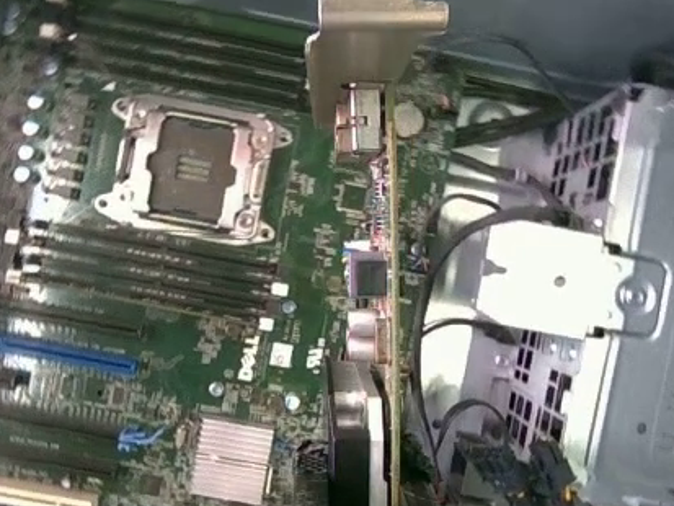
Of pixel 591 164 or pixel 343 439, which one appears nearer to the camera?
pixel 343 439

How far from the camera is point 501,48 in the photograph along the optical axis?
350mm

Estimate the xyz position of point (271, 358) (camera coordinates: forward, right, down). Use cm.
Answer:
(36.6, -3.7, 6.0)

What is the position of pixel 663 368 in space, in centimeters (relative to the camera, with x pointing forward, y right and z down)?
(29.7, 15.2, 5.4)

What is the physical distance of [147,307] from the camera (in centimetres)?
36.3

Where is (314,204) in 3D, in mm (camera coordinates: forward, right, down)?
(371, -13, -27)

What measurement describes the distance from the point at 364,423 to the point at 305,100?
0.865ft

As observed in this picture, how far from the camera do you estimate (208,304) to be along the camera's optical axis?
36.4cm

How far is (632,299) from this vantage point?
0.296 metres

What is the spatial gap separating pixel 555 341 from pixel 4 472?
315 millimetres

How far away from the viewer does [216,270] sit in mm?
364

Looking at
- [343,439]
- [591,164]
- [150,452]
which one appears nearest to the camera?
[343,439]

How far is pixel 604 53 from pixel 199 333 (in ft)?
0.858

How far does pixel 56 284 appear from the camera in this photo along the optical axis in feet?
1.182

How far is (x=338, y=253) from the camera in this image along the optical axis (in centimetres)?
37.1

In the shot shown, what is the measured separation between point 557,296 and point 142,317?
22.3 centimetres

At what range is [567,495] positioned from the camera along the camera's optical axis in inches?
11.12

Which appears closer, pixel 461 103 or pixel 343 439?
pixel 343 439

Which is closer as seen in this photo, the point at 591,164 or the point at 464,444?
the point at 464,444

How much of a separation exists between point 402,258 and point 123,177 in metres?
0.165

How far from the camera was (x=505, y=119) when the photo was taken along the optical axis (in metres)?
0.388

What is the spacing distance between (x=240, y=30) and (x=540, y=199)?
20.1cm

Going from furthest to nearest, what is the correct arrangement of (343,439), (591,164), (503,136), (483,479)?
(503,136), (591,164), (483,479), (343,439)
